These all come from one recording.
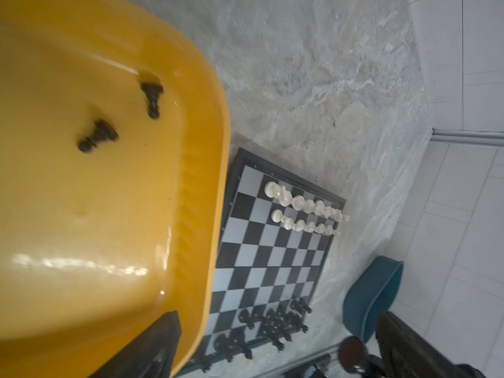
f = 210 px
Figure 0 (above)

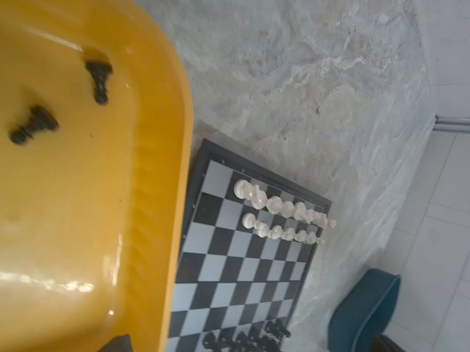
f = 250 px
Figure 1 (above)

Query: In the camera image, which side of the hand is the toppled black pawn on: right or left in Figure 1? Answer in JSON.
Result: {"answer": "left"}
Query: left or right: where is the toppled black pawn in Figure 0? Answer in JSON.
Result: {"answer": "left"}
